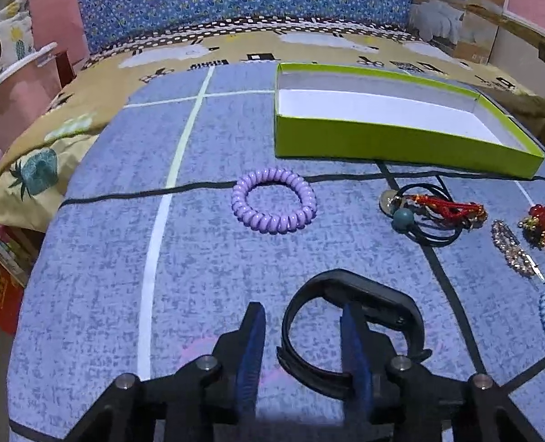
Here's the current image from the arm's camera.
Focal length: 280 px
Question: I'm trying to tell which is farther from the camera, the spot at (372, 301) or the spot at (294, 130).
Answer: spot at (294, 130)

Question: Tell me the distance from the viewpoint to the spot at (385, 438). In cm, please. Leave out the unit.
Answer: 8.0

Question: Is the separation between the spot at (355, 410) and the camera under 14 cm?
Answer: yes

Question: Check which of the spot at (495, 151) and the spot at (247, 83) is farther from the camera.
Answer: spot at (247, 83)

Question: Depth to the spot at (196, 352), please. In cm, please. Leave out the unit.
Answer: 11.1

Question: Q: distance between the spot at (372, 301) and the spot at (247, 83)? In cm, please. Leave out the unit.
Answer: 30.1

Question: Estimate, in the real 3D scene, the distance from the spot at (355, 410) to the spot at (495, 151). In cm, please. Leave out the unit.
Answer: 23.4

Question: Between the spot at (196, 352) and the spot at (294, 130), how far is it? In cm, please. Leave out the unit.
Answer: 15.2

